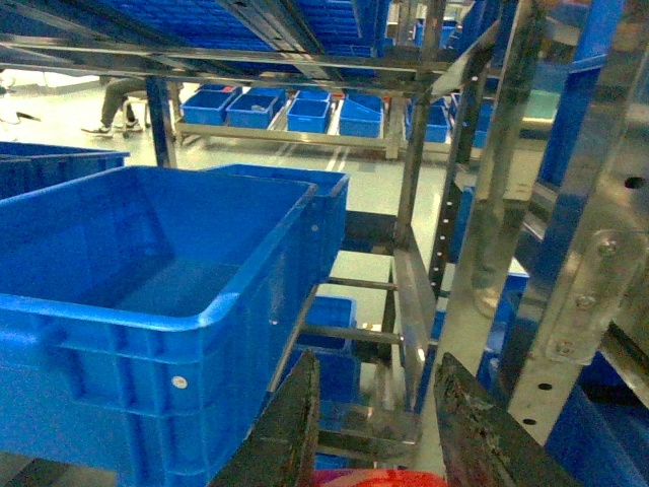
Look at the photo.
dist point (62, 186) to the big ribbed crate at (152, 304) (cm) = 19.5
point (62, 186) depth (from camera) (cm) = 52.7
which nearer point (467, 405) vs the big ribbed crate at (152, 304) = point (467, 405)
